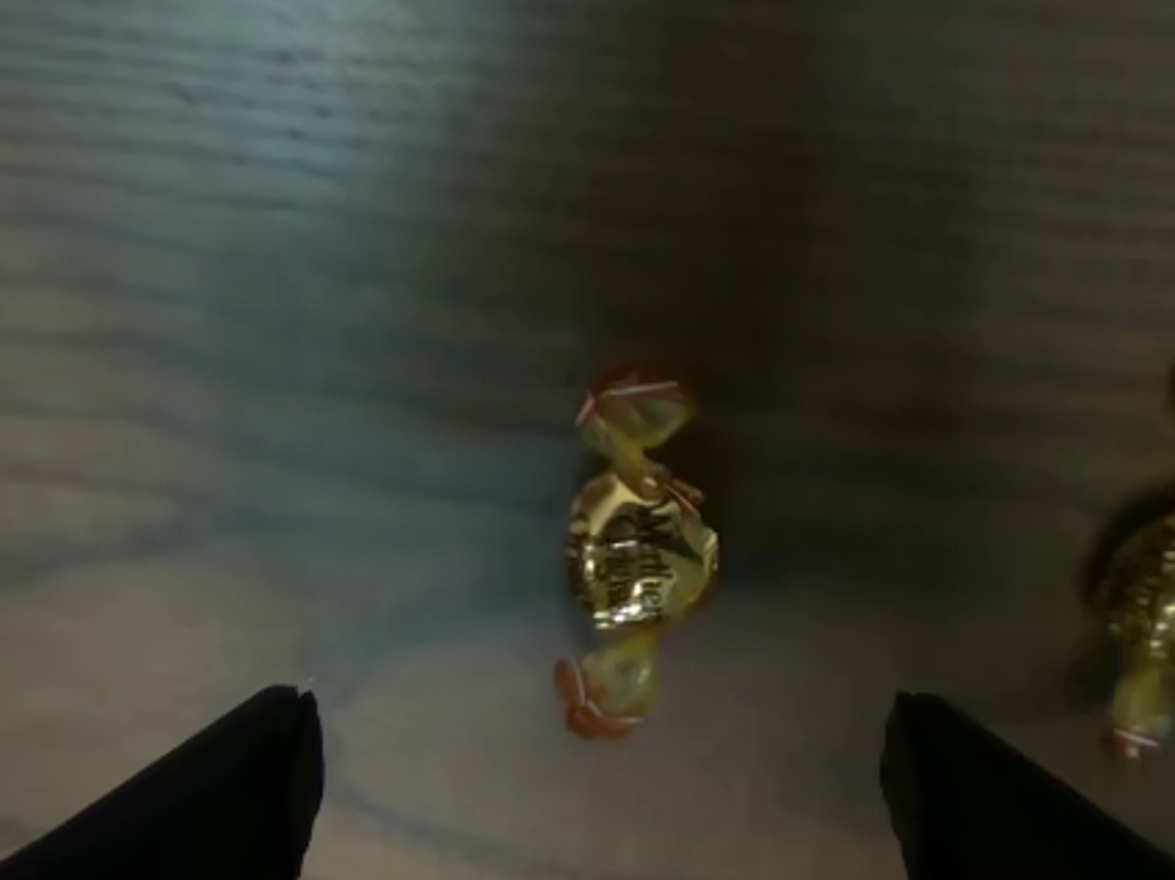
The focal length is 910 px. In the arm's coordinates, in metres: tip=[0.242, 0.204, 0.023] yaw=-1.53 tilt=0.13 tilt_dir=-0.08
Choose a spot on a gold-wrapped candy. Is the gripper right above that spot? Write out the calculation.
Gold-wrapped candy: at (638, 533)
Where the gripper would land: (615, 570)
Error right in the picture: about 0.003 m
Error up in the picture: about 0.005 m
Picture right, in the arm's axes = (cos(yaw), sin(yaw)) = (cos(-1.53), sin(-1.53)) = (0.041, -0.999)
Picture up, in the arm's axes = (-sin(yaw), cos(yaw)) = (0.999, 0.041)
Move = error right * picture right + error up * picture up = 0.003 * (0.041, -0.999) + 0.005 * (0.999, 0.041) = (0.005, -0.003) m
New position = tip + move = (0.242, 0.204) + (0.005, -0.003) = (0.247, 0.201) m
Length of the move = sqrt(0.005^2 + (-0.003)^2) = 0.006 m
Lined up (within 0.02 m)? 0.006 < 0.02, so yes
